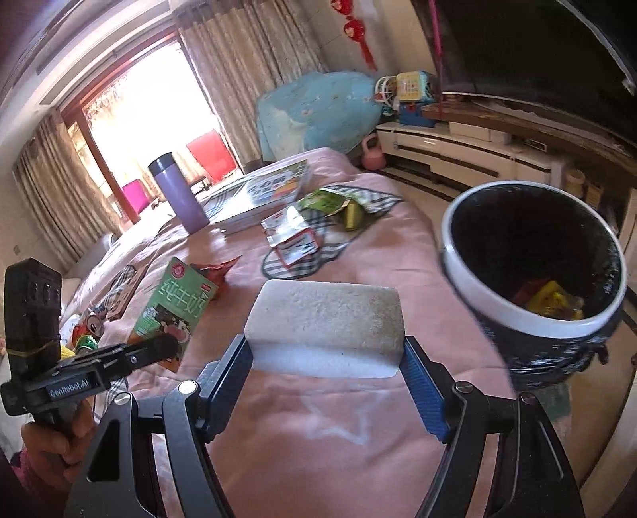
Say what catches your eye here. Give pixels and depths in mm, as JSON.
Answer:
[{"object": "white foam block", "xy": [324, 323], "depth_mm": 111}, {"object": "low cabinet", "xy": [457, 152], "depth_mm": 902}, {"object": "green wrapper", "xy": [330, 201], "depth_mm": 306}, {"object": "purple flask", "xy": [179, 191], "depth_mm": 430}, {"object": "red-white packet", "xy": [293, 239], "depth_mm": 260}, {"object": "white-rimmed black trash bin", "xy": [529, 259], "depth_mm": 230}]

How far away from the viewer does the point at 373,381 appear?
0.146m

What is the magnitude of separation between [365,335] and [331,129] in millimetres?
1547

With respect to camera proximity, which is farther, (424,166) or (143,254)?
(424,166)

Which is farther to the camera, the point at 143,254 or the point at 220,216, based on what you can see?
the point at 143,254

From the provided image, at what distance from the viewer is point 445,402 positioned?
0.209ft

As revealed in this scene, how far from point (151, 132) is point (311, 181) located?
10.535 ft

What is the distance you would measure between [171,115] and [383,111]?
2572 millimetres

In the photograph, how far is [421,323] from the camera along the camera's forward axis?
161 millimetres

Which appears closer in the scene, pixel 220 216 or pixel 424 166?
pixel 220 216

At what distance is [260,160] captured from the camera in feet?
6.857

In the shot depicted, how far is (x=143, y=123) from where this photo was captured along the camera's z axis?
79.46 inches

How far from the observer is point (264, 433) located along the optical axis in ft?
0.466

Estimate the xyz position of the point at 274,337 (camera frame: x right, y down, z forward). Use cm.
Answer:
(-2.2, 2.9, 10.7)

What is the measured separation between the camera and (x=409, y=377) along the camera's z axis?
0.095m

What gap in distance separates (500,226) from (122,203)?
2847 millimetres

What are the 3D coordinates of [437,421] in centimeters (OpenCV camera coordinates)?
(3.7, 4.9, 6.3)

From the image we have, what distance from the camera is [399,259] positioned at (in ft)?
0.695
